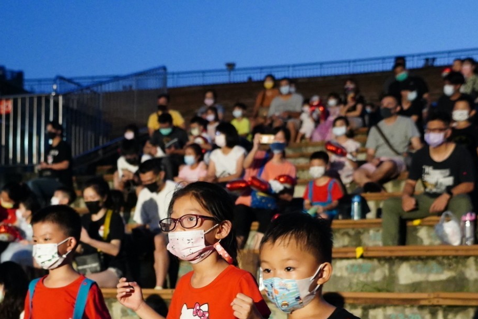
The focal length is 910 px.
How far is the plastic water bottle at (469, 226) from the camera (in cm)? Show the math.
Opposite edges: (469, 211), (467, 245)
Actual size ~ 32.3 cm
Apparent size = sqrt((469 - 467)**2 + (245 - 211)**2) = 34 px
Distance from the camera = focal length * actual size / apparent size = 910 * 32.3 / 34 = 864.5 cm
